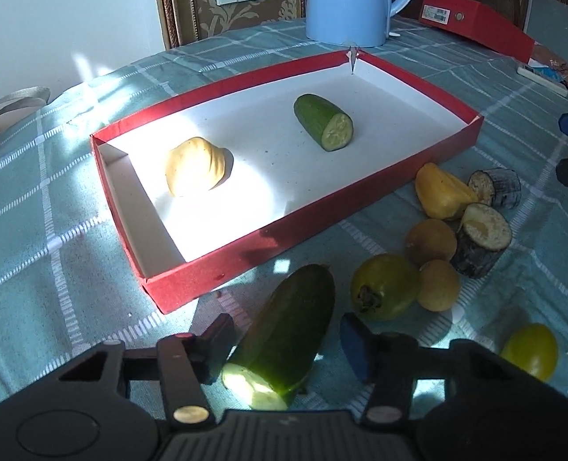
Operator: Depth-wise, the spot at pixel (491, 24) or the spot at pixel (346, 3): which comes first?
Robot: spot at pixel (346, 3)
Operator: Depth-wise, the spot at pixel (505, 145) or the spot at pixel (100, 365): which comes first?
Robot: spot at pixel (100, 365)
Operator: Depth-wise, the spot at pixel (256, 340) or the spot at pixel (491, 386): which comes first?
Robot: spot at pixel (491, 386)
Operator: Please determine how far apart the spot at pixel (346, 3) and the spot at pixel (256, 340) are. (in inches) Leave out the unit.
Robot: 21.2
